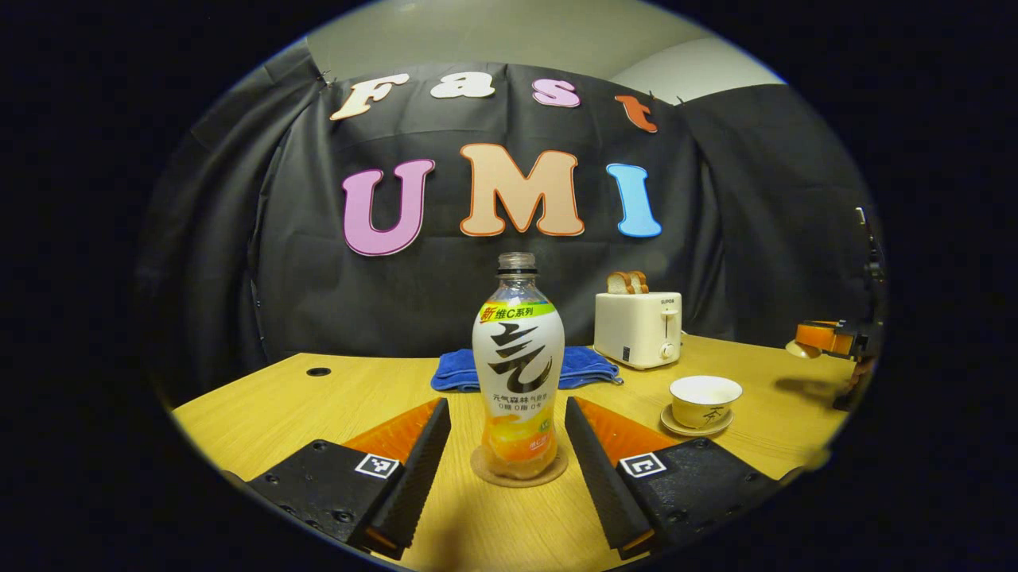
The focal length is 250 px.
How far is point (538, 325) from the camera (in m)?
0.14
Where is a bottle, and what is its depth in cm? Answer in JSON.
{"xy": [517, 373], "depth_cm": 13.9}
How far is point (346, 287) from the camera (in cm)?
64.6
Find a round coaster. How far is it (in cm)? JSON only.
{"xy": [520, 482], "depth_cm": 15.4}
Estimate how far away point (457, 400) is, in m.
0.35
